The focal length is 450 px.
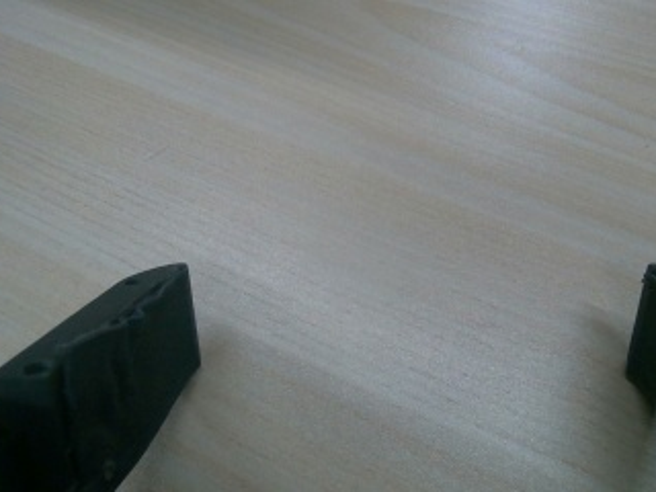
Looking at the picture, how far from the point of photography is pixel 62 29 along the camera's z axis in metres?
0.160

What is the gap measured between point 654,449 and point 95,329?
0.362ft

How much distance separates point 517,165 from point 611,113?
3.6cm

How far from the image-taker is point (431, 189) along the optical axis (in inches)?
4.70

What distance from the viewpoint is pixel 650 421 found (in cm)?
9.2

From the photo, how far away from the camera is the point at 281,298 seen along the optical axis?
0.111 metres

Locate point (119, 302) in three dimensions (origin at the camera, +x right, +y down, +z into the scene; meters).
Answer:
(-0.032, 0.009, 0.073)

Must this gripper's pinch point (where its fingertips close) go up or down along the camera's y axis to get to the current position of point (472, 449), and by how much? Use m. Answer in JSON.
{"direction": "down", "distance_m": 0.038}

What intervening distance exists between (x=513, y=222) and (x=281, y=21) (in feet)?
0.338

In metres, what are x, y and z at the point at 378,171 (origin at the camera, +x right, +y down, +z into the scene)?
(0.014, -0.021, 0.124)

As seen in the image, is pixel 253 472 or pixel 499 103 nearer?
pixel 253 472

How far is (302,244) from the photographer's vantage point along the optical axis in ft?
0.382

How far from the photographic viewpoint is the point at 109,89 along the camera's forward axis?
0.481ft

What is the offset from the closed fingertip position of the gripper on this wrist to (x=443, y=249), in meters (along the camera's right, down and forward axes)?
(0.010, -0.006, 0.001)

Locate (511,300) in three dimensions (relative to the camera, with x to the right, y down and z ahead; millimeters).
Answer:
(45, 13, 105)

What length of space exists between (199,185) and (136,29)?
0.070 metres

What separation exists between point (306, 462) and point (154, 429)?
3.6 centimetres

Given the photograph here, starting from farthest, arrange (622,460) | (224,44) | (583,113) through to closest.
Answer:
1. (224,44)
2. (583,113)
3. (622,460)

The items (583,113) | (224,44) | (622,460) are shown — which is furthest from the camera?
(224,44)

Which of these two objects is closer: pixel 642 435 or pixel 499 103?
pixel 642 435

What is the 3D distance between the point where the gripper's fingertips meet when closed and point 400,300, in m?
0.008

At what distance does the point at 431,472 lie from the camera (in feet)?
0.304

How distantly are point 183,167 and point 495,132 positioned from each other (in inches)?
3.54

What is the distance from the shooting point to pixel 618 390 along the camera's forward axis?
9.5cm

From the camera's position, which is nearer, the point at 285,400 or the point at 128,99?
the point at 285,400

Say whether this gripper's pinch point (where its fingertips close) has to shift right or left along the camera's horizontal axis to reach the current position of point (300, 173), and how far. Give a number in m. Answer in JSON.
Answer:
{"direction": "left", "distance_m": 0.027}

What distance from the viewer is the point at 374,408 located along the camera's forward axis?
99 millimetres
